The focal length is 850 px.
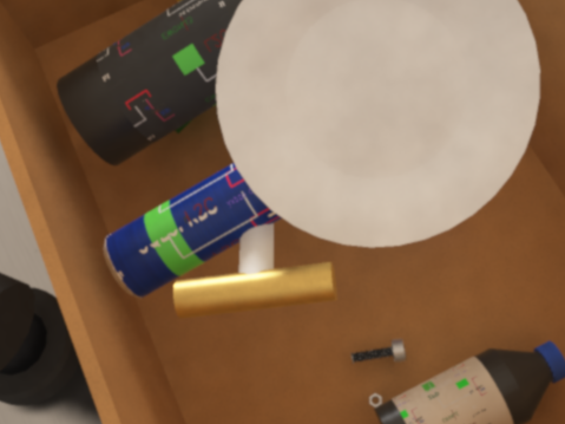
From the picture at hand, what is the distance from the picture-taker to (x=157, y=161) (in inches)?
31.94

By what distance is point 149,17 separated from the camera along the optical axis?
87.3cm

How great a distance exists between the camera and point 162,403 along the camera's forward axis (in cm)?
65.9

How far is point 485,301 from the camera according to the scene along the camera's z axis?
28.45 inches

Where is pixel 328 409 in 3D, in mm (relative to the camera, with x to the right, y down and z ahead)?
(38, 162, 708)

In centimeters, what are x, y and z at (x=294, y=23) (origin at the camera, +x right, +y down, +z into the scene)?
(0.8, -12.9, 57.5)

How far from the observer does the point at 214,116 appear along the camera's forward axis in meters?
0.821

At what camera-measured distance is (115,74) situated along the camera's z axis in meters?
0.682

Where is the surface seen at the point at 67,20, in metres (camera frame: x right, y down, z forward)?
(-0.217, -0.193, 0.860)

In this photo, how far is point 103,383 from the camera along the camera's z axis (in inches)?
20.32

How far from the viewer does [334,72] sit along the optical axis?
58.8cm

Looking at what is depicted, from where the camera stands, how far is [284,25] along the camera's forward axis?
1.883 ft
